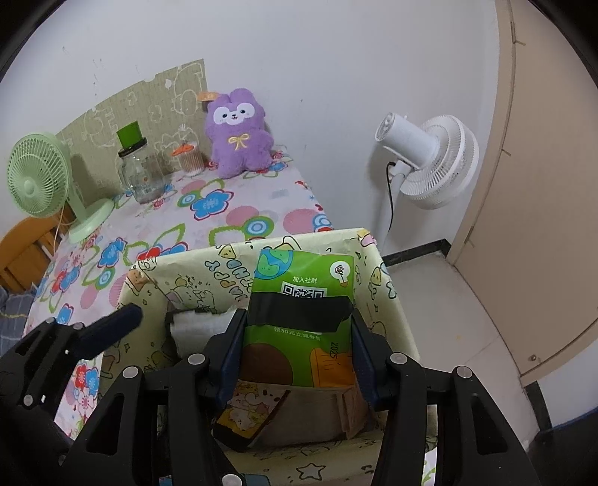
100 cm: is the spot at (443, 166) farther than that from the camera? (yes/no) -> No.
What is the distance between the camera and the yellow cartoon-printed box @ (378, 269)? Roughly is fine. -> 14 cm.
Identify whichever of the spot at (373, 126) and the bench @ (239, 224) lies farther from the camera. -> The spot at (373, 126).
Find the distance between the yellow cartoon-printed box @ (378, 269) and the bench @ (239, 224). Roughly is fine. -> 25 cm.
What is the depth value of the spot at (410, 96)? Roughly is fine. -> 53 cm.
please estimate depth for the spot at (292, 135)
Roughly is fine. -> 57 cm.
What distance separates the spot at (131, 165) from the camera? Roughly is fine. -> 37 cm.
